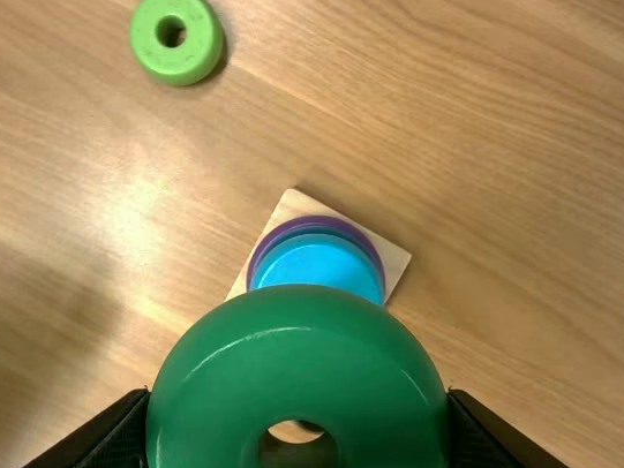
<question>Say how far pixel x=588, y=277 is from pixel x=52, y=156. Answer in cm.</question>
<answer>around 34.6 centimeters</answer>
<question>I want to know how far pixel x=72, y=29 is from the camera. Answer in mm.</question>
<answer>around 270 millimeters</answer>
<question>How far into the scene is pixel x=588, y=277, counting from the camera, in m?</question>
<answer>around 0.285 meters</answer>
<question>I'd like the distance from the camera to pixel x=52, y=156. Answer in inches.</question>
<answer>around 10.9 inches</answer>
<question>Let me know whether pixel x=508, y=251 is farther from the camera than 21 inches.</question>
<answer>no</answer>
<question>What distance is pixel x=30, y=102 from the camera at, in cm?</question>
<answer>around 27.3 centimeters</answer>
